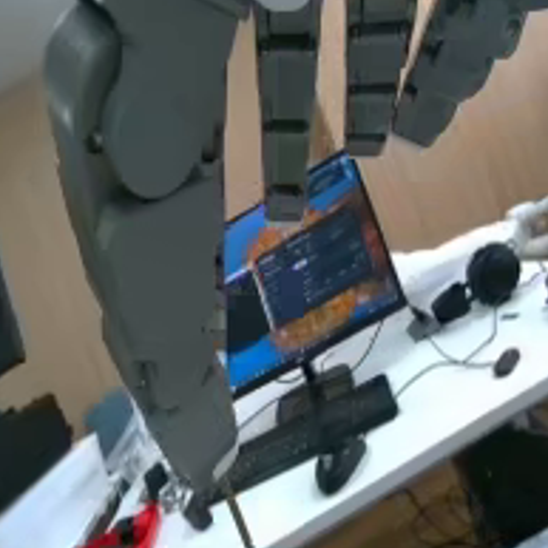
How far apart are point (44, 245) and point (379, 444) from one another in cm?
262.7

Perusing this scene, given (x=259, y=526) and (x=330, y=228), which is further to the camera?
(x=330, y=228)

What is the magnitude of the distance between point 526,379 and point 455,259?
0.435 metres

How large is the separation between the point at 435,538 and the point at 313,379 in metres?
0.920

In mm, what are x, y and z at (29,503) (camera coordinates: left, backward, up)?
(573, -890, -407)

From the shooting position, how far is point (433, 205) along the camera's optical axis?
2.453 m

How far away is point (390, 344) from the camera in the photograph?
1043 millimetres

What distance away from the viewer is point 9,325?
951 millimetres

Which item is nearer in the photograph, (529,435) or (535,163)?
(529,435)

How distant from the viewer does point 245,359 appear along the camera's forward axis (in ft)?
3.217

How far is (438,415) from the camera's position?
0.648 m

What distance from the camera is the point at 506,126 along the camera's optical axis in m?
2.718

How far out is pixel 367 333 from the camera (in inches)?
46.95

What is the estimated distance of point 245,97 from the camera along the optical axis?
8.754 ft

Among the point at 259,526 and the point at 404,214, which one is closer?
the point at 259,526

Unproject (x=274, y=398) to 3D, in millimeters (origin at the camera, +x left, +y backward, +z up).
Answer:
(1, -1112, -268)

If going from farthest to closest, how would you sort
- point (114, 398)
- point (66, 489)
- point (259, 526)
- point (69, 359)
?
point (69, 359) > point (114, 398) > point (66, 489) > point (259, 526)

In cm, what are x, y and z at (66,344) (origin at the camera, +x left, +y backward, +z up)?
(142.4, -261.7, -36.8)

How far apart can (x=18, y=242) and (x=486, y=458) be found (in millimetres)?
2836

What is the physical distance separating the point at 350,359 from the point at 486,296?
0.361 meters

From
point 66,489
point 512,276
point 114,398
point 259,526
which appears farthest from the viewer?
point 114,398

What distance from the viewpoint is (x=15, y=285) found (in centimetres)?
260.1

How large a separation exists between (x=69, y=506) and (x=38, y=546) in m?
0.128
